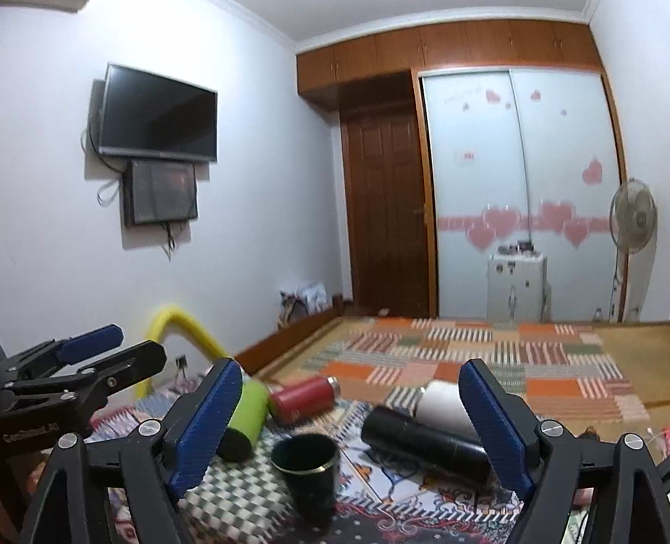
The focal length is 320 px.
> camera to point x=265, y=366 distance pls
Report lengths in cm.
Its depth is about 113.0 centimeters.
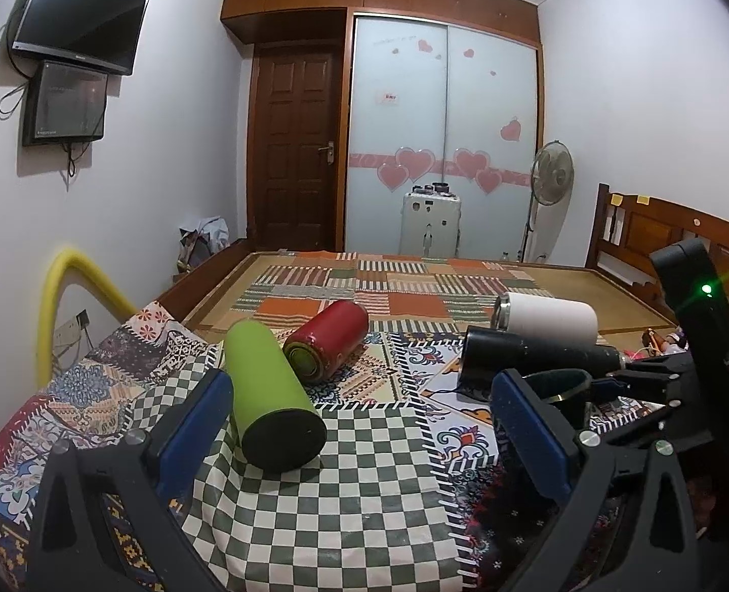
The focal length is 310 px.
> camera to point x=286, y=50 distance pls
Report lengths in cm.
Its depth is about 214.7 centimeters.
